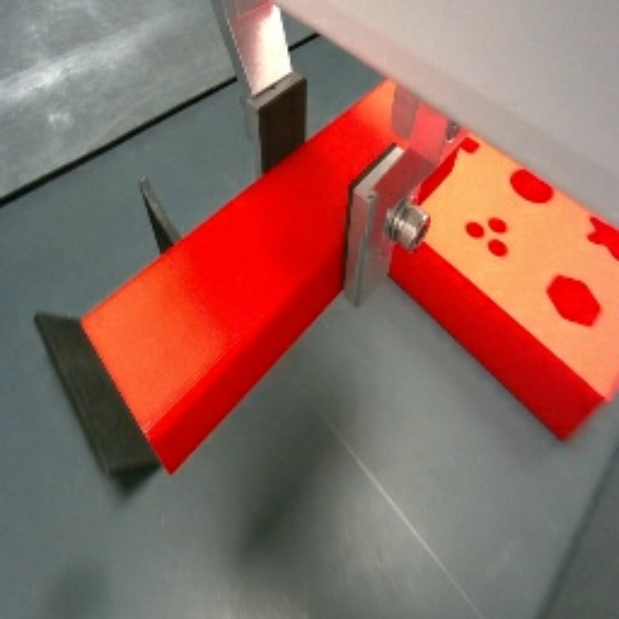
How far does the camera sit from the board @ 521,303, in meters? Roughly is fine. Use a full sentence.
Along the camera's viewing axis, the board @ 521,303 is 0.26 meters out.

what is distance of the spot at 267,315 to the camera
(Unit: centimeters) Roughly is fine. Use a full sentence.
In this image, the depth of the spot at 267,315 is roughly 12 centimeters.

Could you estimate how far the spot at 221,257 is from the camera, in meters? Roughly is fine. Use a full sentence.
In this image, the depth of the spot at 221,257 is roughly 0.13 meters.

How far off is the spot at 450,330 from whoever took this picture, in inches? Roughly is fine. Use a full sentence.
The z-distance from the camera to the spot at 450,330 is 12 inches.

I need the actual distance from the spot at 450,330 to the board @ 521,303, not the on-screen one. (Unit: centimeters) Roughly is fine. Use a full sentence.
distance from the spot at 450,330 to the board @ 521,303 is roughly 6 centimeters

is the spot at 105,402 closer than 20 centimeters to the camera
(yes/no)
no

